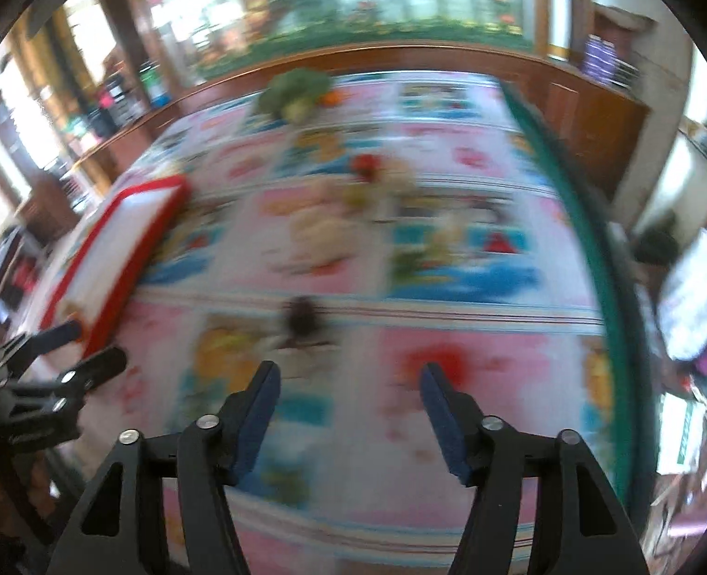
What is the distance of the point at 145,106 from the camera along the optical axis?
3.372ft

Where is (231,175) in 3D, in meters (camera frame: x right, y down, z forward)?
(-0.159, -0.148, 0.329)

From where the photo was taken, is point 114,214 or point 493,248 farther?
point 114,214

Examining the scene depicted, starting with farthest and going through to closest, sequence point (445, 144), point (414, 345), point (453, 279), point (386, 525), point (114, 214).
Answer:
point (114, 214), point (445, 144), point (453, 279), point (414, 345), point (386, 525)

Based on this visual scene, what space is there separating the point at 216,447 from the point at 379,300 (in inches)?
5.87

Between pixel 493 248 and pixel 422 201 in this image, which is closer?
pixel 493 248

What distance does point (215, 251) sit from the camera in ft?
0.828

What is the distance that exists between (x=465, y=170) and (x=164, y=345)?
1.094 ft

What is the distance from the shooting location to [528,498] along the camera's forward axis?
0.350ft

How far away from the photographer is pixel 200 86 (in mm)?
1024

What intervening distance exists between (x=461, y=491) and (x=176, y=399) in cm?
20.4

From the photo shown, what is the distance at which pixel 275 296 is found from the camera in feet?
0.698

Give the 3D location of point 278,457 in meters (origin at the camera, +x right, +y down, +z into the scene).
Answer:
(-0.045, 0.102, 0.146)

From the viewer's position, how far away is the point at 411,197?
25.1 centimetres

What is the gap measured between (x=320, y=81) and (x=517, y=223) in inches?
14.00

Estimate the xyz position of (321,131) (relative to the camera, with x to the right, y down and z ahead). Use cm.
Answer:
(-4.3, -21.7, 35.4)

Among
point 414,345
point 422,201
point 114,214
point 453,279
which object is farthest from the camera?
point 114,214

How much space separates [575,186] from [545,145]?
97mm

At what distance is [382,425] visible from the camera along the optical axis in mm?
151

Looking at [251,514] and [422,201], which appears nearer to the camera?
[251,514]

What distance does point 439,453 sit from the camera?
0.136 meters

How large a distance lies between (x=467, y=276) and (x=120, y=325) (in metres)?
0.330

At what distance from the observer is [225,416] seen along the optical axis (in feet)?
0.246
